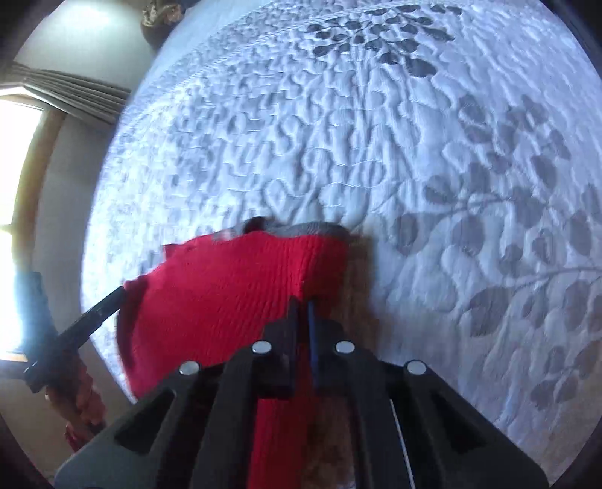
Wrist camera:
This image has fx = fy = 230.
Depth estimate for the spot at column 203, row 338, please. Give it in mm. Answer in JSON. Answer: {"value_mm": 131}
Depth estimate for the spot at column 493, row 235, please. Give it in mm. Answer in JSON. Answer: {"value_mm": 95}
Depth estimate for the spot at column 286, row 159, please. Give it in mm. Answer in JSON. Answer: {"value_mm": 179}
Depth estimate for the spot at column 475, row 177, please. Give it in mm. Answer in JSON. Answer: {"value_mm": 104}
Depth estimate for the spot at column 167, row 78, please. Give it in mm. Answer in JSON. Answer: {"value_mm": 379}
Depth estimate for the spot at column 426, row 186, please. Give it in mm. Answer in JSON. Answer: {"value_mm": 121}
